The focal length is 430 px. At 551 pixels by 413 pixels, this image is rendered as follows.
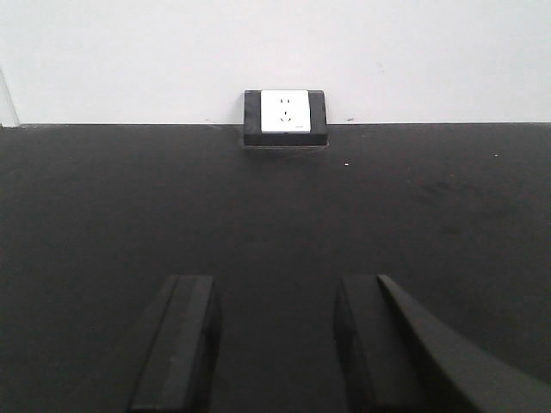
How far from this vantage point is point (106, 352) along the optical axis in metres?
0.406

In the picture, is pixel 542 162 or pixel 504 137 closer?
pixel 542 162

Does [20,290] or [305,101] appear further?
[305,101]

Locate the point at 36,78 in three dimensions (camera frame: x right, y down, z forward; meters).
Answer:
(-0.417, -0.201, 0.753)

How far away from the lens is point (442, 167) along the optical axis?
688 millimetres

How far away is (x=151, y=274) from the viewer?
0.488 metres

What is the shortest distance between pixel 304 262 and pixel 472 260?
0.201 meters

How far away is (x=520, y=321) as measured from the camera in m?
0.440

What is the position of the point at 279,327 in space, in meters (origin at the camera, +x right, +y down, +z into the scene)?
(0.005, 0.135, 0.430)

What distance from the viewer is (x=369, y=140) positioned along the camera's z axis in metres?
0.760

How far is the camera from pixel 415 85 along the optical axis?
0.780 metres

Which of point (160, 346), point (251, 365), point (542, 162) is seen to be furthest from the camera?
point (542, 162)

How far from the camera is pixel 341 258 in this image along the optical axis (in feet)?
1.682

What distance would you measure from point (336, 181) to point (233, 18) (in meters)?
0.320

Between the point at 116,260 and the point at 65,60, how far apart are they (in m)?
0.419

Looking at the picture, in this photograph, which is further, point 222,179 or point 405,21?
point 405,21

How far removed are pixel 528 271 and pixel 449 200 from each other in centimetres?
14.8

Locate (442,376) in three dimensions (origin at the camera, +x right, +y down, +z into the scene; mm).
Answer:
(28, 31, 72)

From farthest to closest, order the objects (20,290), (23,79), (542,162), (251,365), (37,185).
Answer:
1. (23,79)
2. (542,162)
3. (37,185)
4. (20,290)
5. (251,365)

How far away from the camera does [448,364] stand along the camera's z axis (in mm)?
75

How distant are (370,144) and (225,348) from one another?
1.524 feet

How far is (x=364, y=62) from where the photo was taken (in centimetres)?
75.3

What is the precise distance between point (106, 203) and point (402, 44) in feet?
1.795
